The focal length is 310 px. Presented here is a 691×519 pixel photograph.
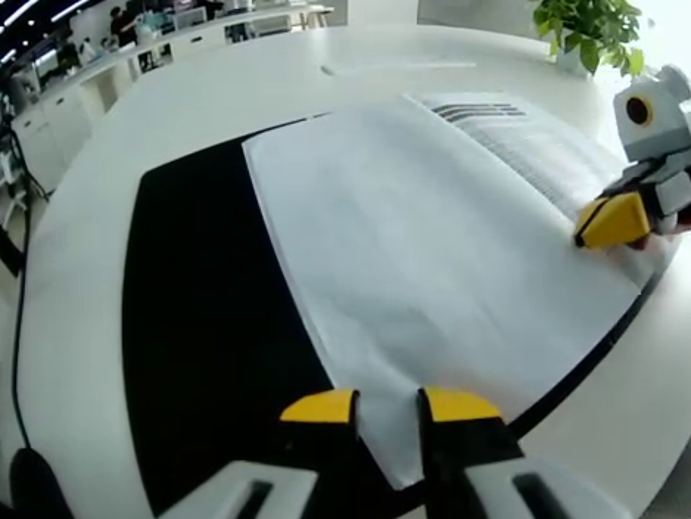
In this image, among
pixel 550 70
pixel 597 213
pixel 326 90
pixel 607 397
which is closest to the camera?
pixel 607 397

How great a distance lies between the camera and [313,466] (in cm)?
6.6

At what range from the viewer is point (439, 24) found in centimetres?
262.5

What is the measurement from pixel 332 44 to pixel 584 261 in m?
0.685

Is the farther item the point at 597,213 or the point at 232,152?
the point at 232,152

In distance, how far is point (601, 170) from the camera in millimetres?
220

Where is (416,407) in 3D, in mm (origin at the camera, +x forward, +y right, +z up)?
(119, 28, -63)

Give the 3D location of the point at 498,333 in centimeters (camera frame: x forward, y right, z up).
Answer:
(13.6, 7.4, -3.7)

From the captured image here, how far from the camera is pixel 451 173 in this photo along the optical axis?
216 millimetres

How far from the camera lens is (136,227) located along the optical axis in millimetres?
209

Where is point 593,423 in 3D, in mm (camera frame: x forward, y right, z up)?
(99, 116, -83)

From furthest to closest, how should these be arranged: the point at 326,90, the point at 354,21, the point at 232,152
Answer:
the point at 354,21
the point at 326,90
the point at 232,152

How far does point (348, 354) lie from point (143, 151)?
1.116 ft

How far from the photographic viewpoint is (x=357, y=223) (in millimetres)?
193

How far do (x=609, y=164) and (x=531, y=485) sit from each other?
33.6 centimetres

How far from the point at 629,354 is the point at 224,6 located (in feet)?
15.748

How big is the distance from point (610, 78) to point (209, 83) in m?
1.232

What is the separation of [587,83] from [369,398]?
875 millimetres

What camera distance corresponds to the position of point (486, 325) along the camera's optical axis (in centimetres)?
13.9

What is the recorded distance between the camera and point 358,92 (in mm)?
354

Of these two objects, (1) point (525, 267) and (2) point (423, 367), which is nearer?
(2) point (423, 367)

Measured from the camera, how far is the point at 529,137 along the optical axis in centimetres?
25.2

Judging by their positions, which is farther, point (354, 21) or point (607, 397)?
point (354, 21)
